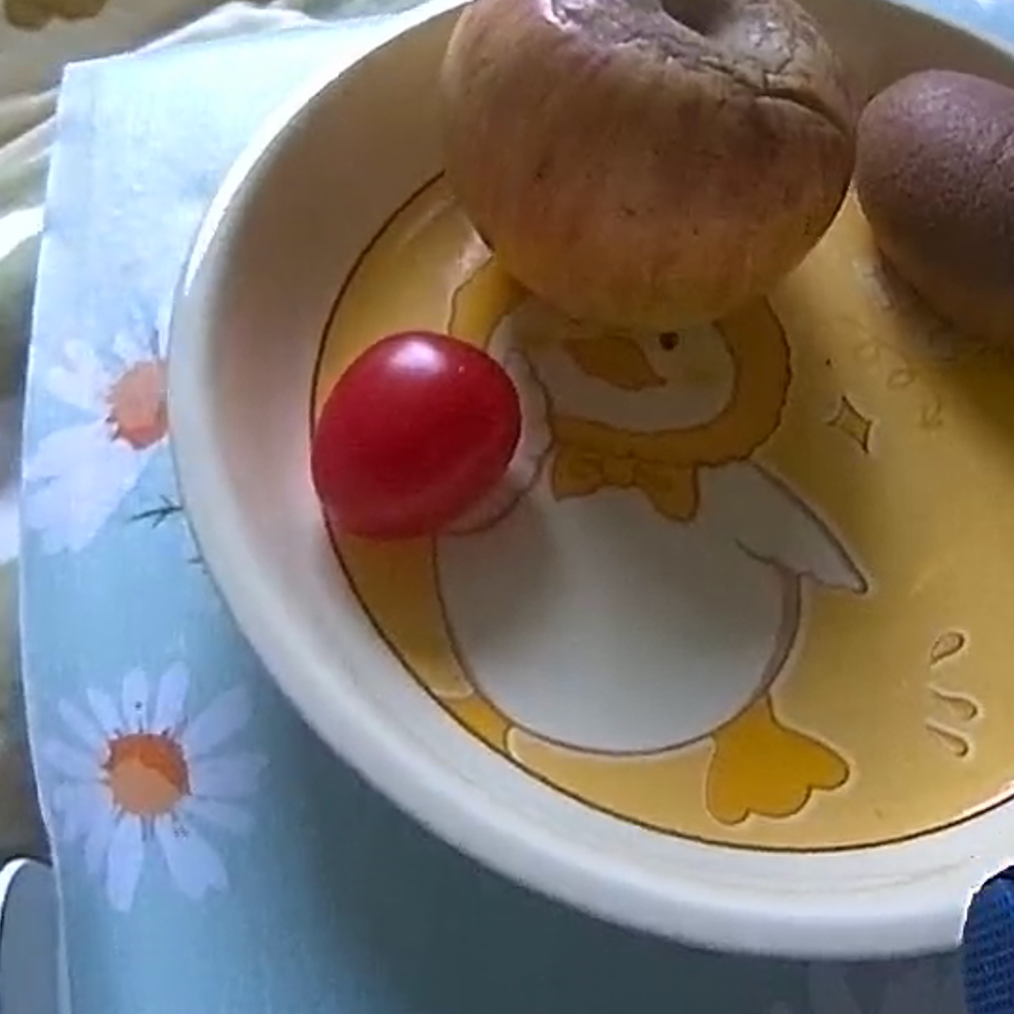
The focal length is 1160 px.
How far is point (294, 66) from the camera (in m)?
0.262
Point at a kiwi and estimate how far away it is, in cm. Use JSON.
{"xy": [996, 209], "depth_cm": 18.9}
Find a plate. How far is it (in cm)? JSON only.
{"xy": [828, 625], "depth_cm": 18.4}
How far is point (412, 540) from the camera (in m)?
0.190
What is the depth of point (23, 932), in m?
0.139
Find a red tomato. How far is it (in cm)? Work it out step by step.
Location: (420, 420)
Edges: (313, 434), (520, 434)
Apparent span = 520 - 313 = 207 px
Real span ≈ 3.2 cm
Distance from the camera = focal length × real span / apparent span = 1160 × 3.2 / 207 = 17.9 cm
